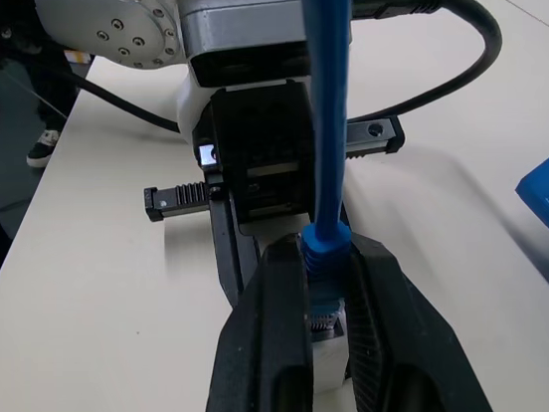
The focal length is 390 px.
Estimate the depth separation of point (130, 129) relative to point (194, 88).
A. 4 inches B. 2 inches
A
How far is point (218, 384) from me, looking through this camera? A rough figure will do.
2 inches
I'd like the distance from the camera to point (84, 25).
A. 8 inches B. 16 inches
A
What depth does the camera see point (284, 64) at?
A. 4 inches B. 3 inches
A
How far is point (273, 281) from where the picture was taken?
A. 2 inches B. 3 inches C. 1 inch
B
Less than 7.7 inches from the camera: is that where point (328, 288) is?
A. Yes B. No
A
